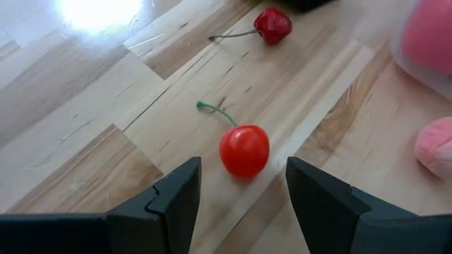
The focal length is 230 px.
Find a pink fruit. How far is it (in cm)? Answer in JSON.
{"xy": [434, 147], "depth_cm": 10.9}
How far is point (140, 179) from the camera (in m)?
0.11
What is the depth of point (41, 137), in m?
0.12
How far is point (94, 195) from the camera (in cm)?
10.9
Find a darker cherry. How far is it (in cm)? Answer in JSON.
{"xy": [272, 24], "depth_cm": 14.0}
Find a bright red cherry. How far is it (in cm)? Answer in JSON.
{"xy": [243, 149], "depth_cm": 10.5}
